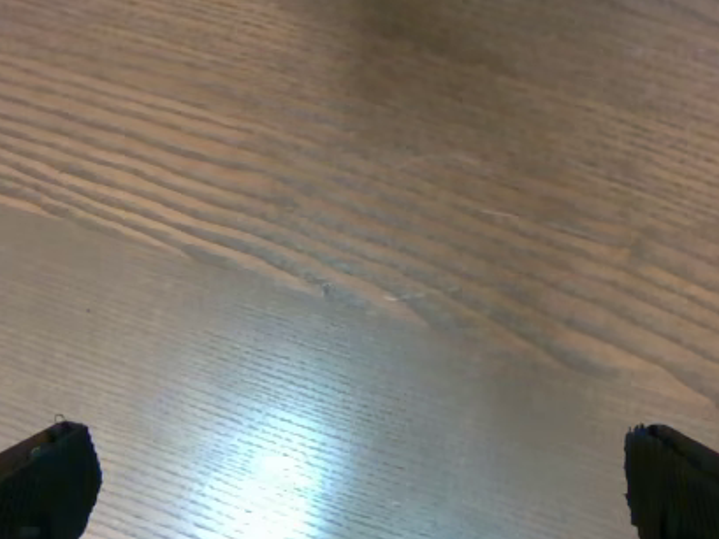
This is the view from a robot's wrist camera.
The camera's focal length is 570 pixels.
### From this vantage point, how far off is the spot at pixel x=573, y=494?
Approximately 315 mm.

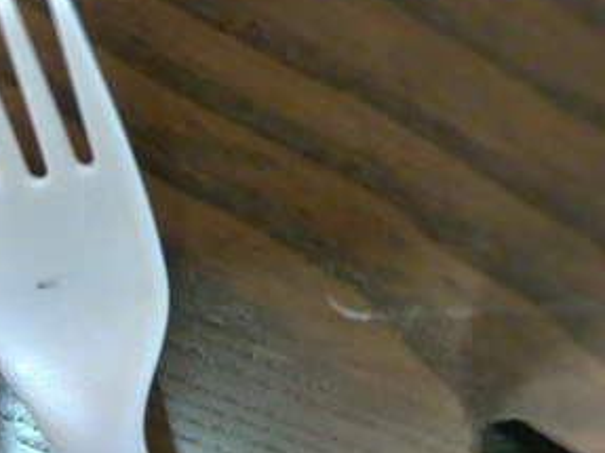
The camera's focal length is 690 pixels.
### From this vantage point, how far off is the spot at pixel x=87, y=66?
Approximately 80 mm.

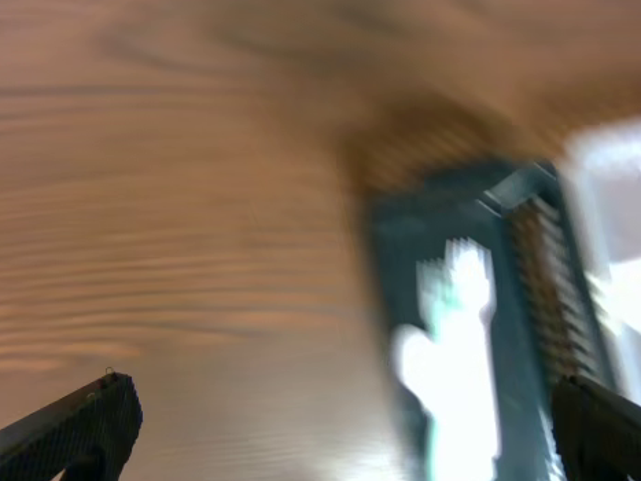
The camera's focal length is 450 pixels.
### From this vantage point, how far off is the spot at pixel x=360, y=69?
Approximately 363 mm.

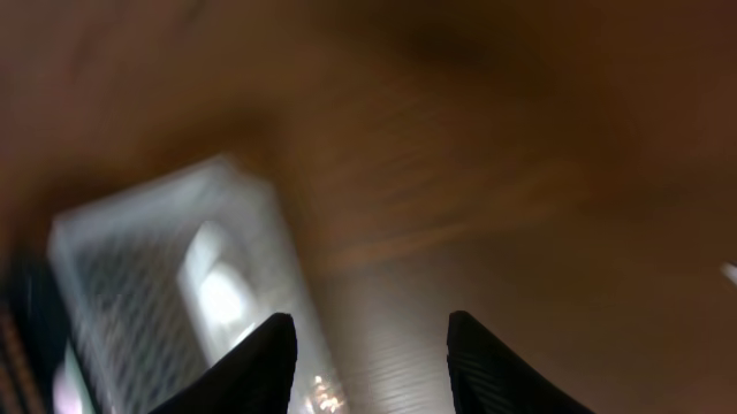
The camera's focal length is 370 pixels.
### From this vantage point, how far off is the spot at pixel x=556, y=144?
Approximately 289 mm.

